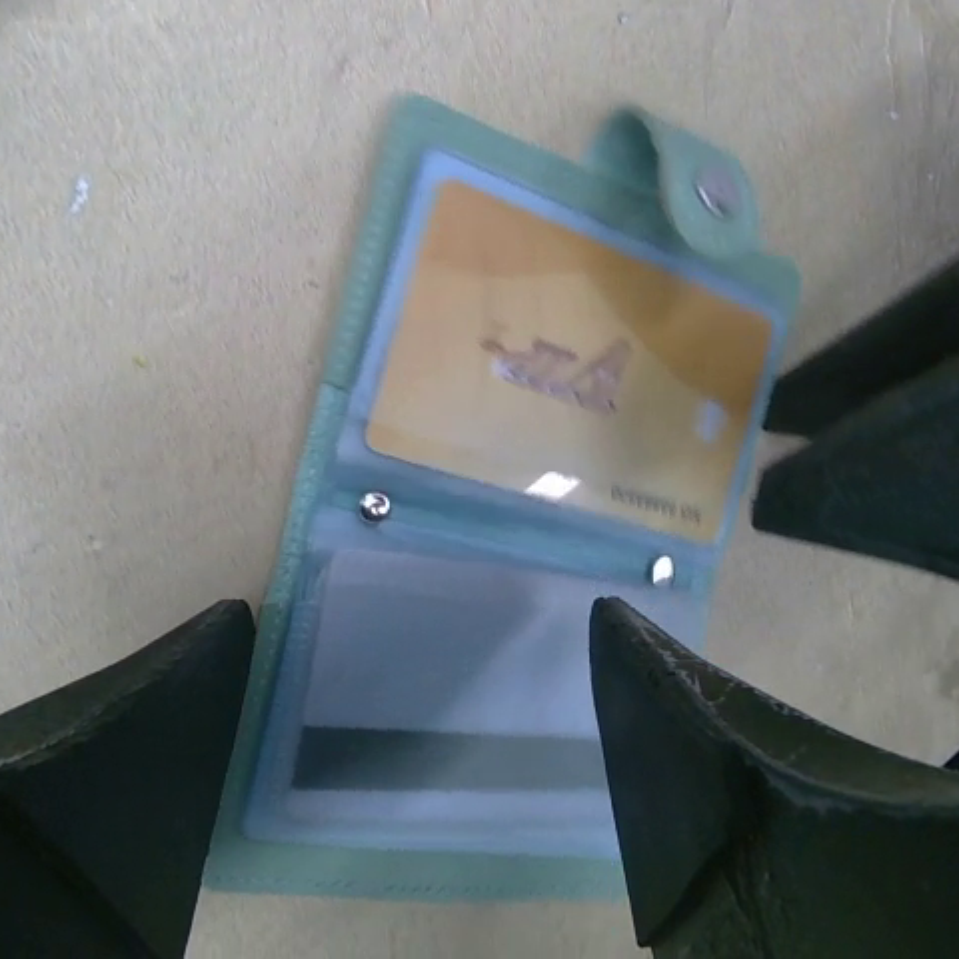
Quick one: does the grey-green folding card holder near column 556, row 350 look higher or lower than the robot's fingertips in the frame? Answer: The grey-green folding card holder near column 556, row 350 is higher in the frame.
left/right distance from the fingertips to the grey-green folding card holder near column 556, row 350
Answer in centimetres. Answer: 2.9 cm to the right to line up with the grey-green folding card holder near column 556, row 350.
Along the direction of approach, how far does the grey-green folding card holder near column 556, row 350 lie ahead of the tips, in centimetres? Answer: Roughly 5.1 cm ahead of the tips.
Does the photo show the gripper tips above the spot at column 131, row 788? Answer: Yes.
